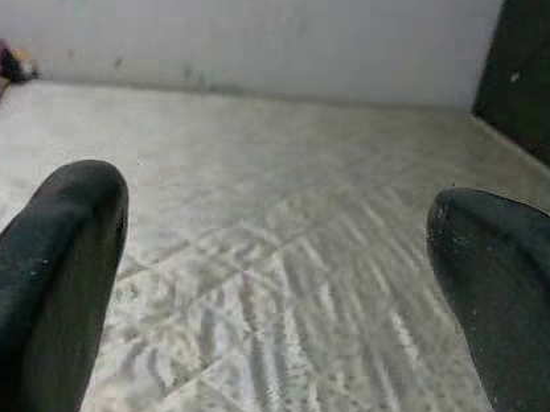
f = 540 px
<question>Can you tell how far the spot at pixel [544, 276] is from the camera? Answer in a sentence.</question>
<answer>The range from the camera to the spot at pixel [544, 276] is 0.073 metres.</answer>
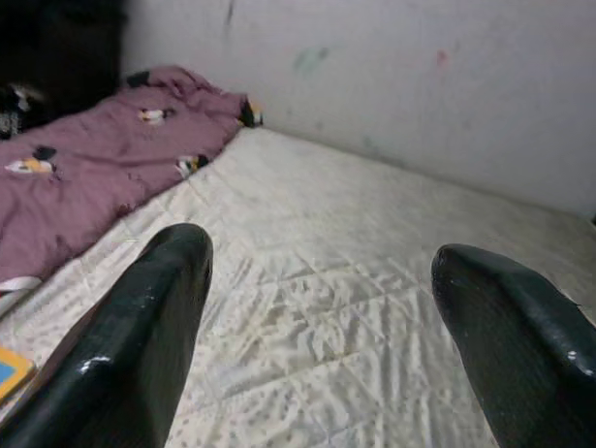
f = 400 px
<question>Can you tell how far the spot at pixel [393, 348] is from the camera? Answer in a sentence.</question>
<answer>The range from the camera to the spot at pixel [393, 348] is 0.646 metres.</answer>
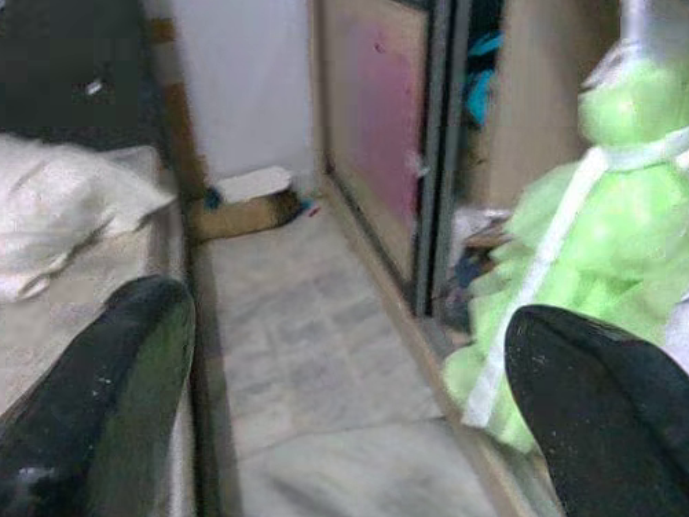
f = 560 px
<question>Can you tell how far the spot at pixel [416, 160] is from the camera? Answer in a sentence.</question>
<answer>The range from the camera to the spot at pixel [416, 160] is 1.085 metres.</answer>
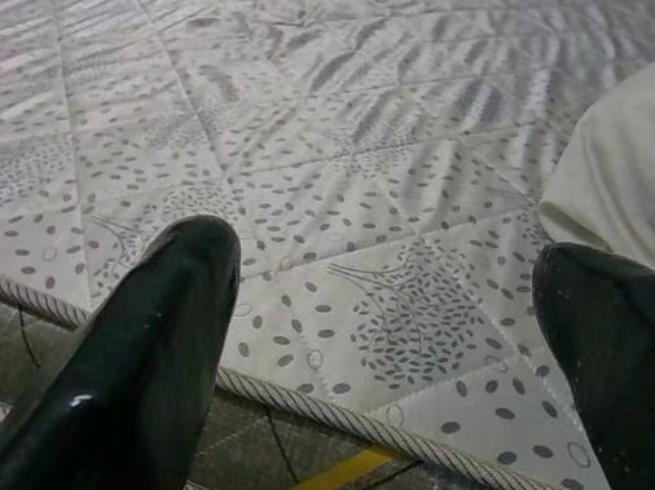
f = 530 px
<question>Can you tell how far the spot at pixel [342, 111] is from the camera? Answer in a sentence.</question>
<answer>The range from the camera to the spot at pixel [342, 111] is 0.467 metres.</answer>
